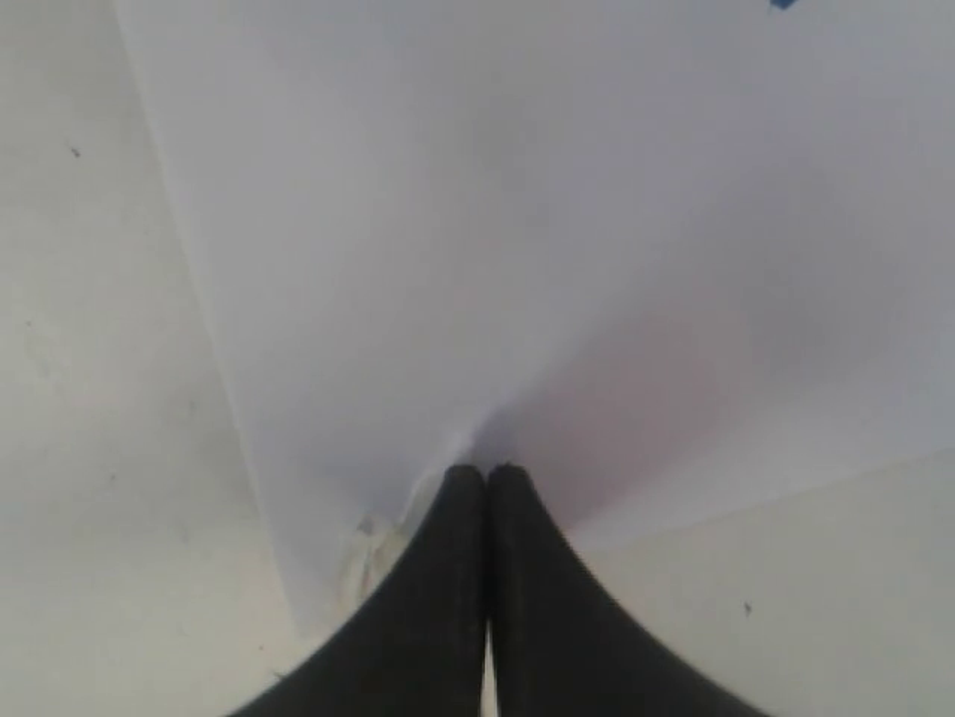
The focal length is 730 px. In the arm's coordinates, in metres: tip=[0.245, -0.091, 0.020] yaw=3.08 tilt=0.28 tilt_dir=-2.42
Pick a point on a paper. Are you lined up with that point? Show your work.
Paper: pixel (634, 239)
Spot straight below the gripper: (476, 505)
Error right in the image ≈ 0.027 m
Error up in the image ≈ 0.046 m
Image right, in the arm's axes = (cos(yaw), sin(yaw)) = (cos(3.08), sin(3.08)) = (-0.998, 0.062)
Image up, in the arm's axes = (-sin(yaw), cos(yaw)) = (-0.062, -0.998)
Move = error right × image right + error up × image up = 0.027 × (-0.998, 0.062) + 0.046 × (-0.062, -0.998) = (-0.030, -0.044) m
Target = tip + move = (0.245, -0.091) + (-0.030, -0.044) = (0.215, -0.135) m
Length of the move = √((-0.030)² + (-0.044)²) = 0.053 m
Lined up (within 0.02 m)? 0.053 ≥ 0.02, so no
